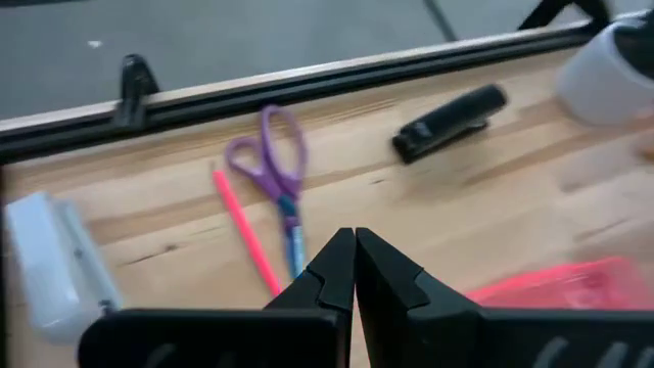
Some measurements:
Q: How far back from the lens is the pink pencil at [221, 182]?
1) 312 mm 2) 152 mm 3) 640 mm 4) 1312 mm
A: 1
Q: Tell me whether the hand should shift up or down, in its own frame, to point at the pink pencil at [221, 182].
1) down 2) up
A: 1
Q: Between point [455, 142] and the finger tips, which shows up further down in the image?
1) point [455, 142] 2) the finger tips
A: 2
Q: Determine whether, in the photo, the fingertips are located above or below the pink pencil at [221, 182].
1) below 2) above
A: 1
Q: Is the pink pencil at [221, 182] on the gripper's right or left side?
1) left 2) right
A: 1
